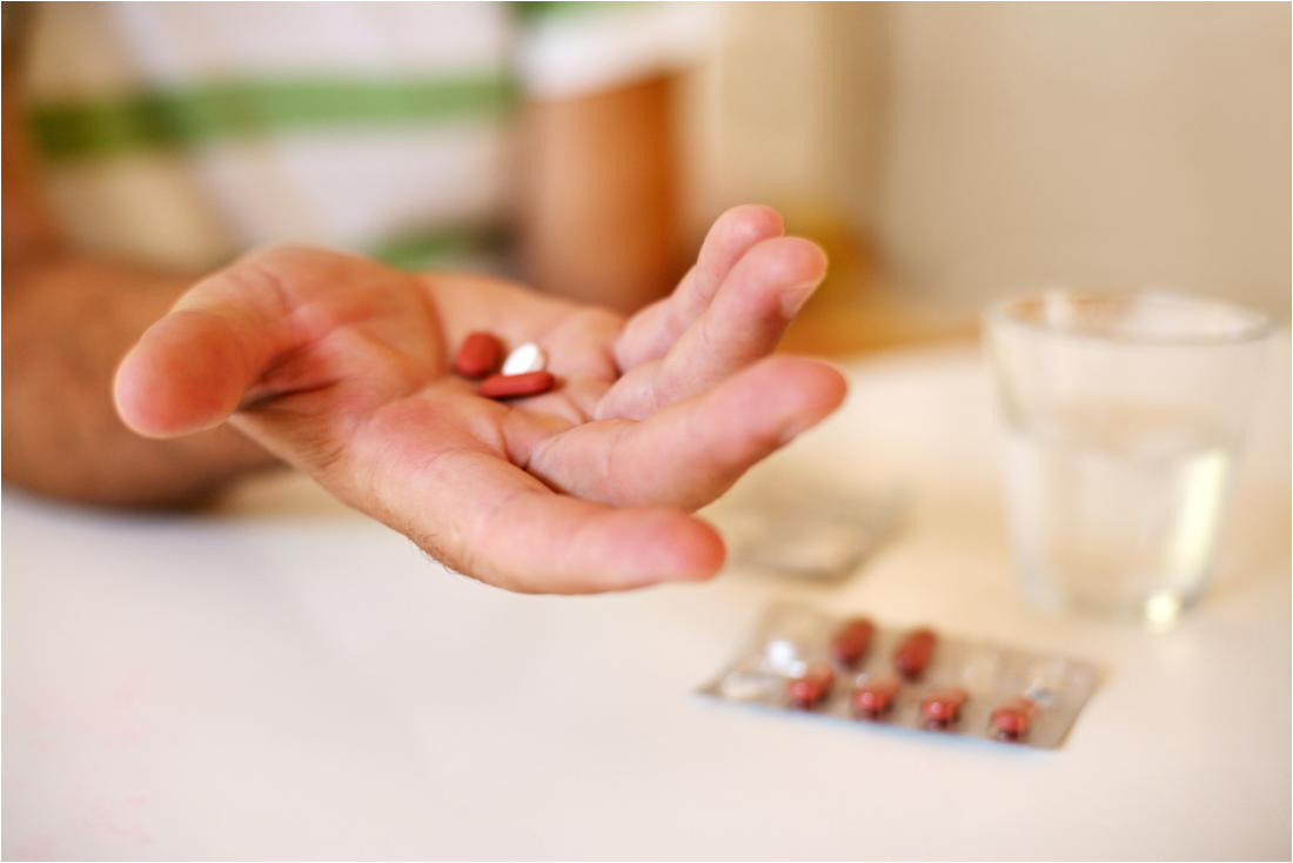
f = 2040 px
### What's the span of the blister pack at <905, 680> along its longest direction?
About 8.7 cm.

### Estimate the camera's range to the clear glass of water at <1121, 442>.
About 54.4 cm.

### What depth does the camera see the blister pack at <905, 680> at?
About 50.2 cm.

### Could you work out the distance between the clear glass of water at <1121, 442> and the blister pack at <905, 680>?
About 9.5 cm.

### Tell me how long the clear glass of water at <1121, 442> is, end to end.
About 8.5 cm.

